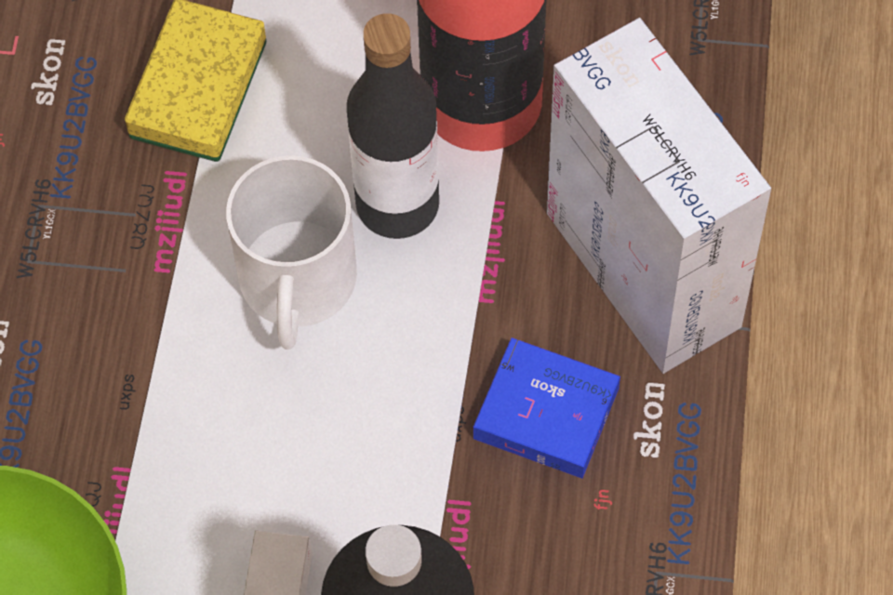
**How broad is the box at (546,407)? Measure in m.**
0.08 m

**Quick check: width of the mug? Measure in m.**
0.08 m

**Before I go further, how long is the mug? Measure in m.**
0.12 m

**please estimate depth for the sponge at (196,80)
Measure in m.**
1.88 m

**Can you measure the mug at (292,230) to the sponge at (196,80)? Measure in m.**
0.13 m

